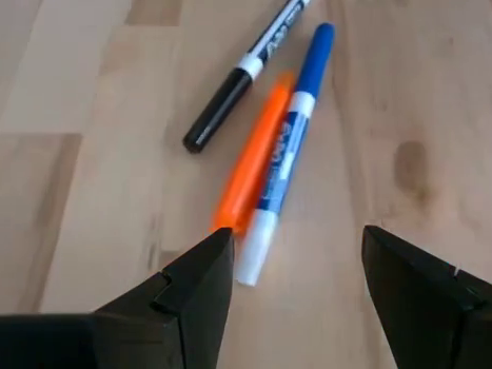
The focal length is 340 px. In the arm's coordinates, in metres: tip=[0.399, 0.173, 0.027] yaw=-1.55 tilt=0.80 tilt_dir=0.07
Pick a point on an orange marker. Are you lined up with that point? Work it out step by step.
Orange marker: pixel (238, 198)
Going straight down, the gripper lands at: (301, 261)
Offset right in the image ≈ -0.026 m
Offset up in the image ≈ 0.024 m
Image right, in the arm's axes = (cos(yaw), sin(yaw)) = (cos(-1.55), sin(-1.55)) = (0.021, -1.000)
Image up, in the arm's axes = (-sin(yaw), cos(yaw)) = (1.000, 0.021)
Move = offset right × image right + offset up × image up = -0.026 × (0.021, -1.000) + 0.024 × (1.000, 0.021) = (0.023, 0.027) m
Target = tip + move = (0.399, 0.173) + (0.023, 0.027) = (0.422, 0.200) m
Length of the move = √(0.023² + 0.027²) = 0.035 m
Lined up (within 0.02 m)? 0.035 ≥ 0.02, so no
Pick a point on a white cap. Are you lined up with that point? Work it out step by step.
White cap: pixel (264, 221)
Going straight down, the gripper lands at: (301, 261)
Offset right in the image ≈ -0.015 m
Offset up in the image ≈ 0.014 m
Image right, in the arm's axes = (cos(yaw), sin(yaw)) = (cos(-1.55), sin(-1.55)) = (0.021, -1.000)
Image up, in the arm's axes = (-sin(yaw), cos(yaw)) = (1.000, 0.021)
Move = offset right × image right + offset up × image up = -0.015 × (0.021, -1.000) + 0.014 × (1.000, 0.021) = (0.014, 0.015) m
Target = tip + move = (0.399, 0.173) + (0.014, 0.015) = (0.413, 0.188) m
Length of the move = √(0.014² + 0.015²) = 0.021 m
Lined up (within 0.02 m)? 0.021 ≥ 0.02, so no
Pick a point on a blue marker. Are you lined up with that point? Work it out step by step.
Blue marker: pixel (301, 105)
Going straight down, the gripper lands at: (301, 261)
Offset right in the image ≈ 0.002 m
Offset up in the image ≈ 0.069 m
Image right, in the arm's axes = (cos(yaw), sin(yaw)) = (cos(-1.55), sin(-1.55)) = (0.021, -1.000)
Image up, in the arm's axes = (-sin(yaw), cos(yaw)) = (1.000, 0.021)
Move = offset right × image right + offset up × image up = 0.002 × (0.021, -1.000) + 0.069 × (1.000, 0.021) = (0.069, -0.001) m
Target = tip + move = (0.399, 0.173) + (0.069, -0.001) = (0.468, 0.172) m
Length of the move = √(0.069² + (-0.001)²) = 0.069 m
Lined up (within 0.02 m)? 0.069 ≥ 0.02, so no
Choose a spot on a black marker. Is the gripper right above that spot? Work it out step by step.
Black marker: pixel (243, 75)
Going straight down, the gripper lands at: (301, 261)
Offset right in the image ≈ -0.024 m
Offset up in the image ≈ 0.087 m
Image right, in the arm's axes = (cos(yaw), sin(yaw)) = (cos(-1.55), sin(-1.55)) = (0.021, -1.000)
Image up, in the arm's axes = (-sin(yaw), cos(yaw)) = (1.000, 0.021)
Move = offset right × image right + offset up × image up = -0.024 × (0.021, -1.000) + 0.087 × (1.000, 0.021) = (0.086, 0.026) m
Target = tip + move = (0.399, 0.173) + (0.086, 0.026) = (0.485, 0.199) m
Length of the move = √(0.086² + 0.026²) = 0.090 m
Lined up (within 0.02 m)? 0.090 ≥ 0.02, so no
